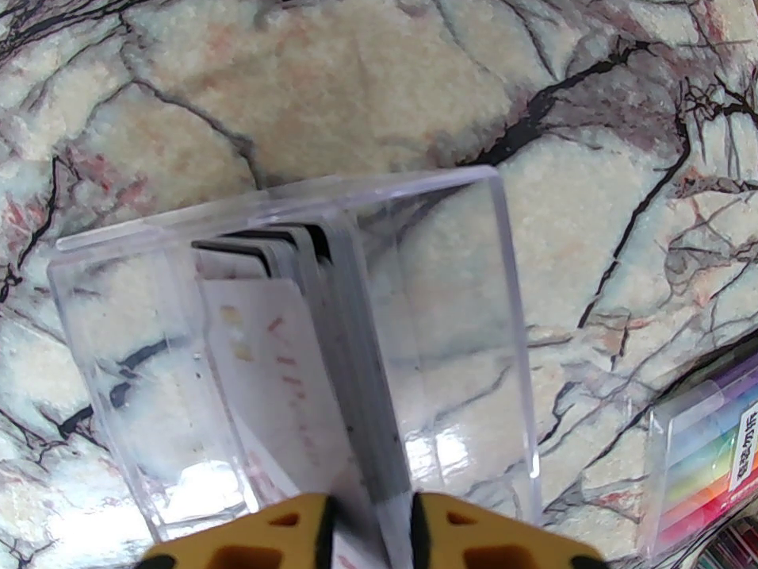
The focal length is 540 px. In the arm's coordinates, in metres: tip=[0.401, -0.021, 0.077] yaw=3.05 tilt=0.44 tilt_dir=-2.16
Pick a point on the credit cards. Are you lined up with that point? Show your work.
Credit cards: at (301, 336)
Spot straight below the gripper: (390, 472)
Error right in the picture ≈ -0.015 m
Error up in the picture ≈ 0.029 m
Picture right, in the arm's axes = (cos(yaw), sin(yaw)) = (cos(3.05), sin(3.05)) = (-0.996, 0.091)
Picture up, in the arm's axes = (-sin(yaw), cos(yaw)) = (-0.091, -0.996)
Move = error right × picture right + error up × picture up = -0.015 × (-0.996, 0.091) + 0.029 × (-0.091, -0.996) = (0.012, -0.030) m
New position = tip + move = (0.401, -0.021) + (0.012, -0.030) = (0.413, -0.051) m
Distance to move = √(0.012² + (-0.030)²) = 0.032 m
Lined up (within 0.02 m)? 0.032 ≥ 0.02, so no
